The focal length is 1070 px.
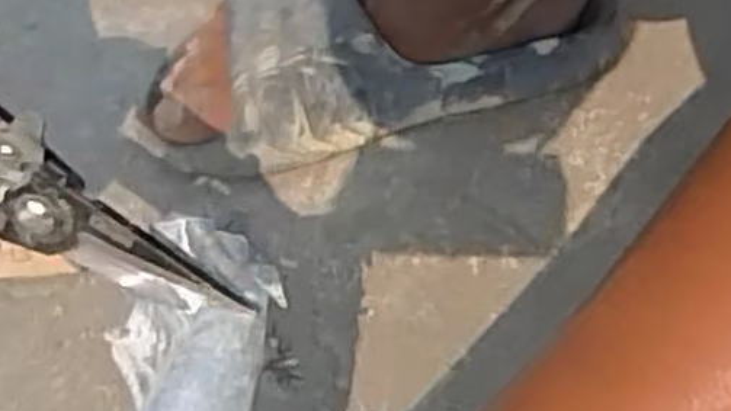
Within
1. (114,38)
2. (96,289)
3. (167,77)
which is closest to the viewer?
(96,289)

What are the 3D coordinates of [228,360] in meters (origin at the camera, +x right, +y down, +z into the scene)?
(-0.038, 0.043, 0.301)

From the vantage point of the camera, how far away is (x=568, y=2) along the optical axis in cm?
57.1

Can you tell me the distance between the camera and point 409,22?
52.2 centimetres

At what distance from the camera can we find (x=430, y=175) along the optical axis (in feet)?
1.806

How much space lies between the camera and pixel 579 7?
0.576 meters

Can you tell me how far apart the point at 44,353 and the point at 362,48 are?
20.4 centimetres

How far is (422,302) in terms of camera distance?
1.634 ft

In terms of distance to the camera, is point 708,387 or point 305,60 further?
point 305,60

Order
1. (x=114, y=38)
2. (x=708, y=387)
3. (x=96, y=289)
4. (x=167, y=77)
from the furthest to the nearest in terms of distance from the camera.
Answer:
(x=114, y=38) > (x=167, y=77) > (x=96, y=289) > (x=708, y=387)

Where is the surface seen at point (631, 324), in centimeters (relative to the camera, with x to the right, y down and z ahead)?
(6.3, 2.8, 25.5)

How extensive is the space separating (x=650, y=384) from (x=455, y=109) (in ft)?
1.097

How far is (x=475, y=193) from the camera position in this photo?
540 millimetres

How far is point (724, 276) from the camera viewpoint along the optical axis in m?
0.247

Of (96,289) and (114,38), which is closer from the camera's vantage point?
(96,289)

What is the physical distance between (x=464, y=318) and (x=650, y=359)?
246 millimetres

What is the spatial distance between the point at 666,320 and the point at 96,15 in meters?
0.476

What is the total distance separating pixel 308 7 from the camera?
0.539 m

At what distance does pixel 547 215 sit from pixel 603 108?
0.277 feet

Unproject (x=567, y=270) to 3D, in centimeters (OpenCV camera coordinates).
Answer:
(9.5, 3.0, 50.4)

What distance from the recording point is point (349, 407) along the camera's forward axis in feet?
1.526

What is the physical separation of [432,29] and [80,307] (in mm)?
214
